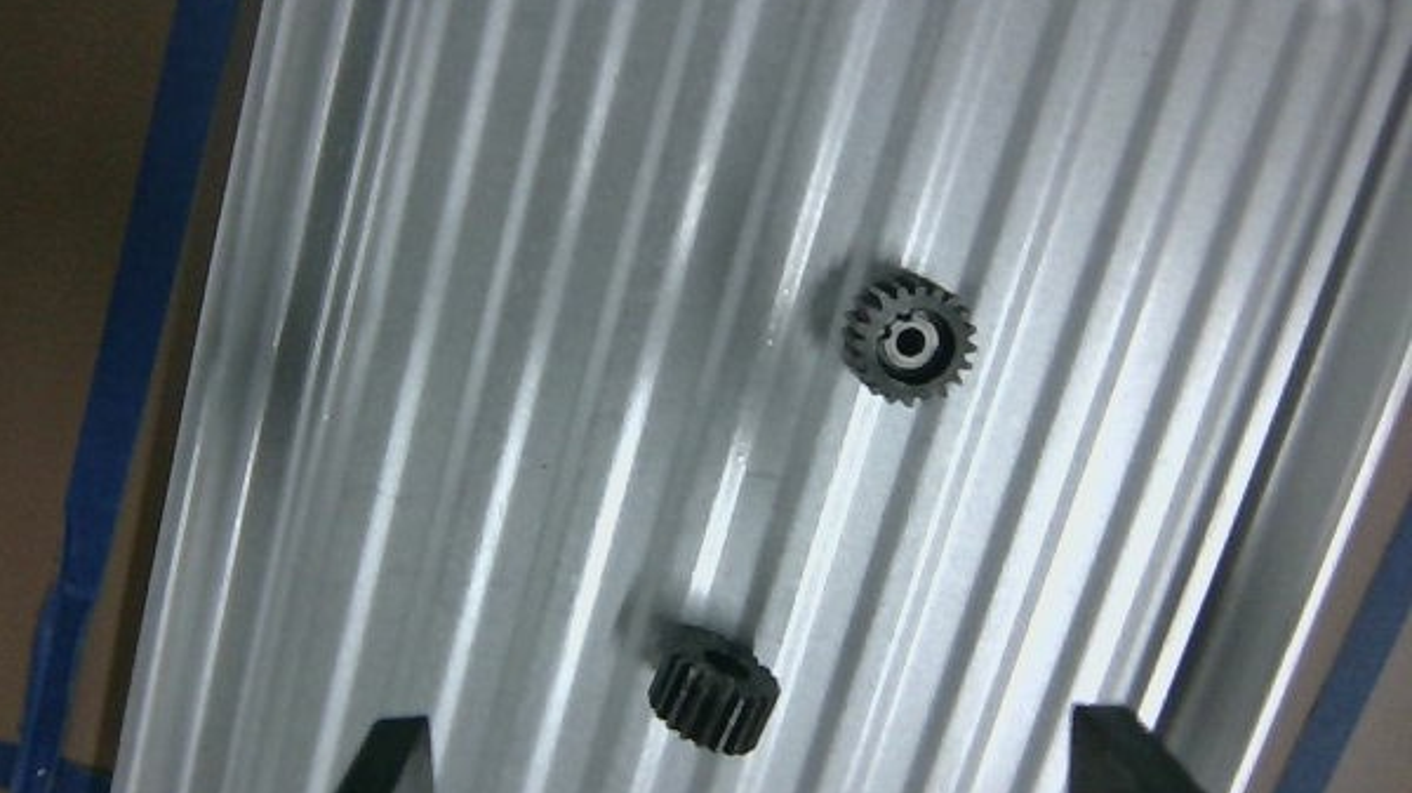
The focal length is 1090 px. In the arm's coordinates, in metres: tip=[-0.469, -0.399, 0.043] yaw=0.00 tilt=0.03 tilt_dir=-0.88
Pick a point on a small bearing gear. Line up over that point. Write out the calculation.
Small bearing gear: pixel (907, 335)
Where the gripper would land: (721, 618)
Offset right in the picture ≈ 0.032 m
Offset up in the picture ≈ 0.054 m
Picture right, in the arm's axes = (cos(yaw), sin(yaw)) = (cos(0.00), sin(0.00)) = (1.000, 0.000)
Picture up, in the arm's axes = (-sin(yaw), cos(yaw)) = (0.000, 1.000)
Move = offset right × picture right + offset up × picture up = 0.032 × (1.000, 0.000) + 0.054 × (0.000, 1.000) = (0.032, 0.054) m
Target = tip + move = (-0.469, -0.399) + (0.032, 0.054) = (-0.437, -0.345) m
Distance to move = √(0.032² + 0.054²) = 0.063 m
Lined up already (within 0.02 m)? 0.063 ≥ 0.02, so no
